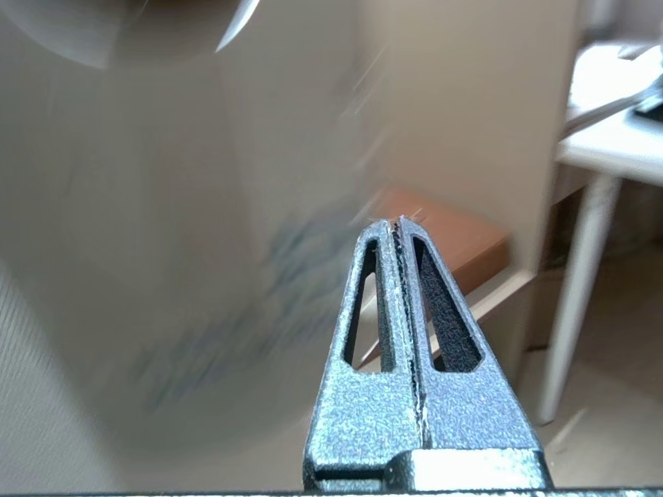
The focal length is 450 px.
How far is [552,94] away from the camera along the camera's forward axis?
71.8 centimetres

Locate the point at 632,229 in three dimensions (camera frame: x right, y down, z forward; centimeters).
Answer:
(110.9, -7.0, 160.1)

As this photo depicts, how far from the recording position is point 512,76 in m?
0.756

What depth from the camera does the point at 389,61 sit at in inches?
37.32

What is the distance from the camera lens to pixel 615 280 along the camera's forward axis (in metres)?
1.542

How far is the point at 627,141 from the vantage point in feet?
2.244

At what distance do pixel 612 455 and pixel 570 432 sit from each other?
0.327 feet

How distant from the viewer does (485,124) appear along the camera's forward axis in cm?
83.5

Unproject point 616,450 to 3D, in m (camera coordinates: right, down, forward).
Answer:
(0.690, 0.489, 1.043)

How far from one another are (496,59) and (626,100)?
11.43 inches

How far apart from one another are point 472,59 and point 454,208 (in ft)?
1.032

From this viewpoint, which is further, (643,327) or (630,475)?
(643,327)

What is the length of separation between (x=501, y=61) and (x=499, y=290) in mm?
434

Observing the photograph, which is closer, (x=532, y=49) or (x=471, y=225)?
(x=532, y=49)

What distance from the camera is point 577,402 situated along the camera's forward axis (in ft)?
3.828

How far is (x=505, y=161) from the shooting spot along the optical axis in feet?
2.748

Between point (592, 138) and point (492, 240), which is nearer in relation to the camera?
point (592, 138)
